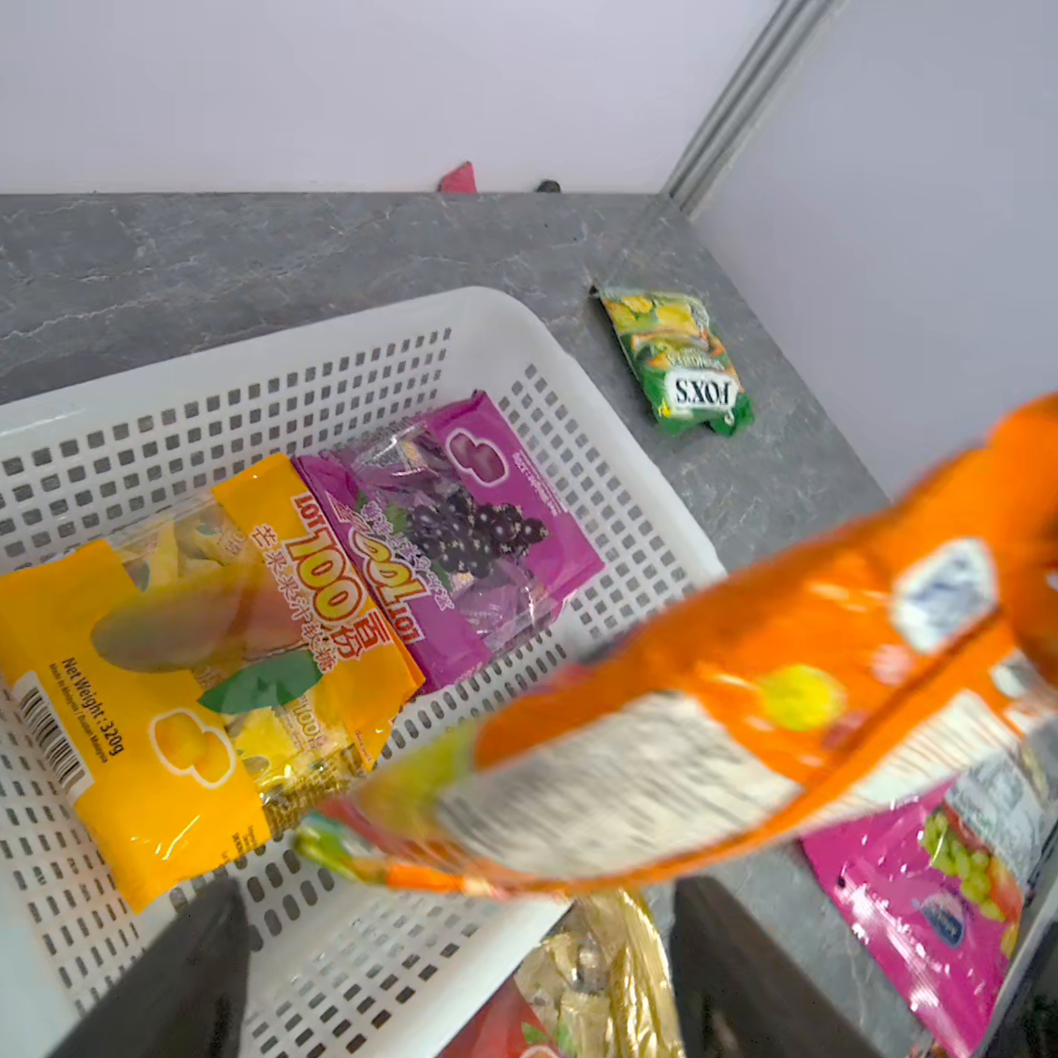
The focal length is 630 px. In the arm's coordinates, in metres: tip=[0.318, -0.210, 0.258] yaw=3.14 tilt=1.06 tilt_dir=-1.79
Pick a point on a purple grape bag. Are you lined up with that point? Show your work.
Purple grape bag: at (466, 543)
Spot straight below the gripper: (263, 948)
Gap right in the image ≈ 0.075 m
Gap up in the image ≈ 0.178 m
Image right, in the arm's axes = (cos(yaw), sin(yaw)) = (cos(3.14), sin(3.14)) = (-1.000, 0.002)
Image up, in the arm's axes = (-sin(yaw), cos(yaw)) = (-0.002, -1.000)
Move = gap right * image right + gap up * image up = 0.075 * (-1.000, 0.002) + 0.178 * (-0.002, -1.000) = (-0.075, -0.178) m
Goal = tip + move = (0.318, -0.210) + (-0.075, -0.178) = (0.243, -0.388) m
Length of the move = sqrt((-0.075)^2 + (-0.178)^2) = 0.193 m
Lined up (within 0.02 m)? 0.193 >= 0.02, so no
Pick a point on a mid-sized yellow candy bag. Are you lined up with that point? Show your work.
Mid-sized yellow candy bag: at (204, 664)
Spot straight below the gripper: (263, 948)
Gap right in the image ≈ -0.045 m
Gap up in the image ≈ 0.094 m
Image right, in the arm's axes = (cos(yaw), sin(yaw)) = (cos(3.14), sin(3.14)) = (-1.000, 0.002)
Image up, in the arm's axes = (-sin(yaw), cos(yaw)) = (-0.002, -1.000)
Move = gap right * image right + gap up * image up = -0.045 * (-1.000, 0.002) + 0.094 * (-0.002, -1.000) = (0.045, -0.094) m
Goal = tip + move = (0.318, -0.210) + (0.045, -0.094) = (0.363, -0.304) m
Length of the move = sqrt(0.045^2 + (-0.094)^2) = 0.104 m
Lined up (within 0.02 m)? 0.104 >= 0.02, so no
